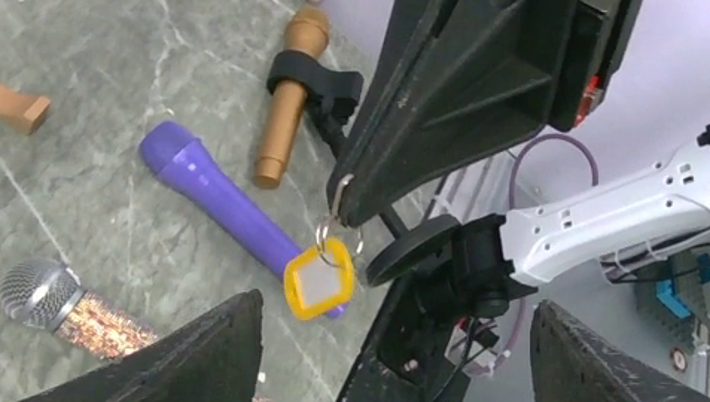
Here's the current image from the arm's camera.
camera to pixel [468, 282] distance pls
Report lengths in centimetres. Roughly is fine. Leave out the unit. 60
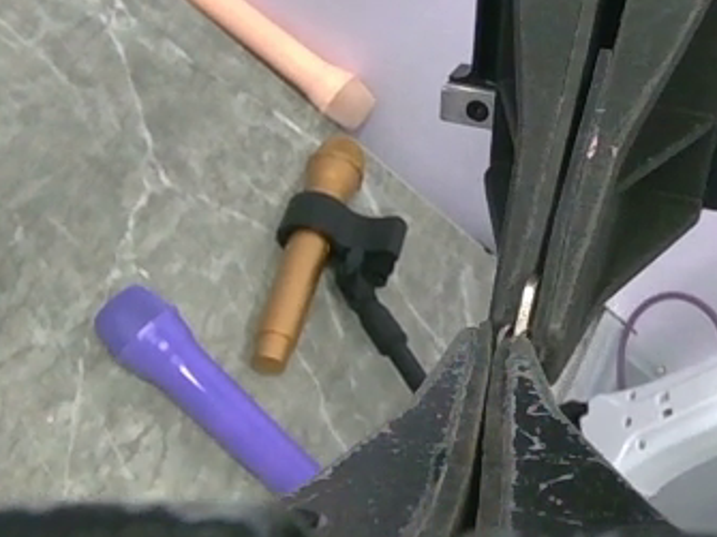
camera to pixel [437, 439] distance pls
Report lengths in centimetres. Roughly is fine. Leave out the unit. 10
